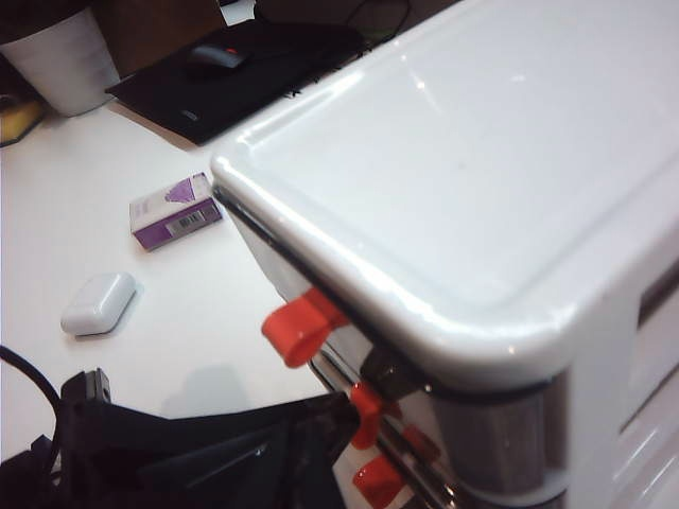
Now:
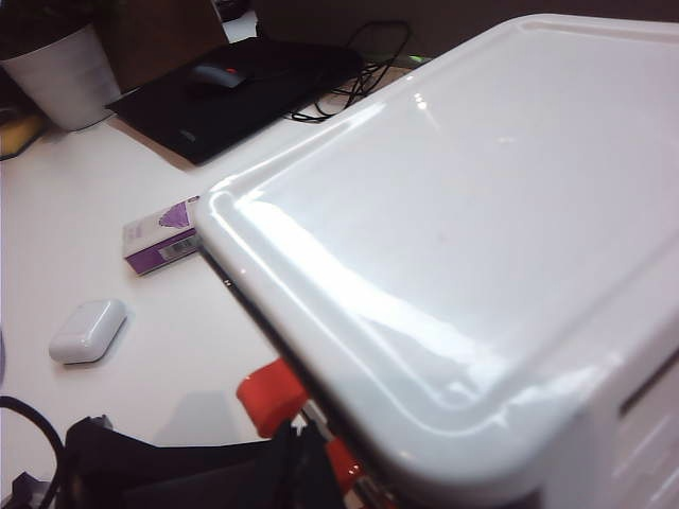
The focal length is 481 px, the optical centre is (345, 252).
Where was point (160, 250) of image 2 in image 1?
[167, 225]
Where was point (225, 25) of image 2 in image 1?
[223, 9]
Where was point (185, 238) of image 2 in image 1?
[192, 212]
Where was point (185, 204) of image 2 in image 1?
[190, 179]
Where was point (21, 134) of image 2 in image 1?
[21, 120]
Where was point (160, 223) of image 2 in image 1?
[167, 198]
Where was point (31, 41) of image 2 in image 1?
[29, 26]
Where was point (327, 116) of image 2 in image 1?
hidden
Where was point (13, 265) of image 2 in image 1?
[19, 246]
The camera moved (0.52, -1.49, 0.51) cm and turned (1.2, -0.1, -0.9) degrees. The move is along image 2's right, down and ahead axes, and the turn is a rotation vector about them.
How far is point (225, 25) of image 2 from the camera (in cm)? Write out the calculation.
Same point in image 1: (223, 9)
Lens distortion: small
With the camera's turn undone = (223, 9) rotated by (-1.2, 0.1, 0.9) degrees = (229, 20)
Shift in y = 20 - 25 = -5 px, too small to triangulate
Depth by eye ≈ 110.1 cm
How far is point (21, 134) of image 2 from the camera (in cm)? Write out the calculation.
Same point in image 1: (21, 120)
Lens distortion: small
With the camera's turn undone = (21, 120) rotated by (-1.2, 0.1, 0.9) degrees = (26, 126)
Shift in y = 126 - 134 = -8 px, too small to triangulate
Depth by eye ≈ 83.5 cm
